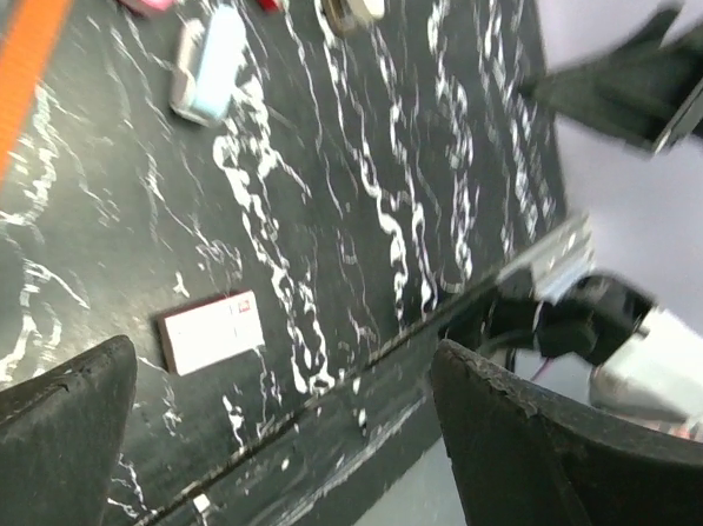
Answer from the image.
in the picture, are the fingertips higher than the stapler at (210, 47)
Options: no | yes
no
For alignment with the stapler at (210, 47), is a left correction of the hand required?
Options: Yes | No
Yes
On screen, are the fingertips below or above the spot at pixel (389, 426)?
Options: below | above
above
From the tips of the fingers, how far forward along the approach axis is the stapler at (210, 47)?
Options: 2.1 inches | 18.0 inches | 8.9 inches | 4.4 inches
8.9 inches
